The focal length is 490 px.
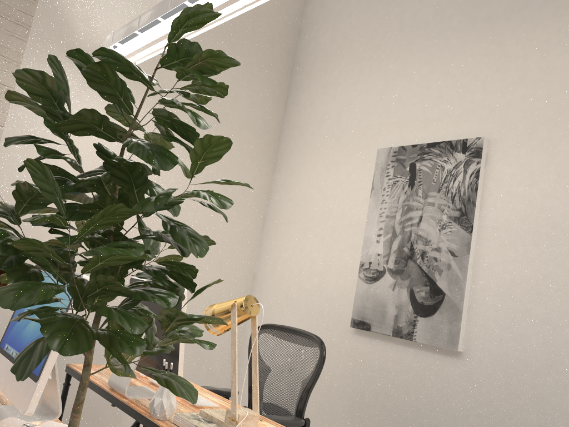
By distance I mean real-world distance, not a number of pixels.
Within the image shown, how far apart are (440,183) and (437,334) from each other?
0.87 metres

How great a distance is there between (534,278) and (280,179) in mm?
2115

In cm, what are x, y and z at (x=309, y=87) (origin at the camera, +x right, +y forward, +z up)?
(21, 402, 109)

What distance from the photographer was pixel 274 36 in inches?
161

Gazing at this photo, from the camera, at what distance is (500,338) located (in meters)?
2.48

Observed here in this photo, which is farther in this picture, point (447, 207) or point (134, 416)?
point (447, 207)

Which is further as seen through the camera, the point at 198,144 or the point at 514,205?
the point at 514,205

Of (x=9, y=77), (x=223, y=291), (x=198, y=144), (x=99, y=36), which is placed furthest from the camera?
(x=223, y=291)

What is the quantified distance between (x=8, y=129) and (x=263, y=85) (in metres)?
1.95

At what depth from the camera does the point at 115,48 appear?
2.81m

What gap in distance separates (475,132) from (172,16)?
1.77m

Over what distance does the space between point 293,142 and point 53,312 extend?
11.0 ft

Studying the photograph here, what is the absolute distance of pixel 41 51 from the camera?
9.44 ft

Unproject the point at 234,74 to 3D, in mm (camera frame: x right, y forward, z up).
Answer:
(-385, 3817, 1133)

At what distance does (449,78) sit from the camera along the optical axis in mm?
3061

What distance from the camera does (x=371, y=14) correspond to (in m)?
3.69

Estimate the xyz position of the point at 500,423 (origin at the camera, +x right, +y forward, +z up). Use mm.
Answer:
(1049, 2394, -985)

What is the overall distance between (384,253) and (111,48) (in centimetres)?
201

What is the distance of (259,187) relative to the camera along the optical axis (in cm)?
400

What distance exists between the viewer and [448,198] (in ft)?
9.25

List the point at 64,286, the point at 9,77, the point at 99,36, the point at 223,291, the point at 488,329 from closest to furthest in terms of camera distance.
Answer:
the point at 64,286, the point at 488,329, the point at 9,77, the point at 99,36, the point at 223,291

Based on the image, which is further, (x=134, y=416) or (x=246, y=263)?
(x=246, y=263)

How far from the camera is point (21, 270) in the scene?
2.56 feet
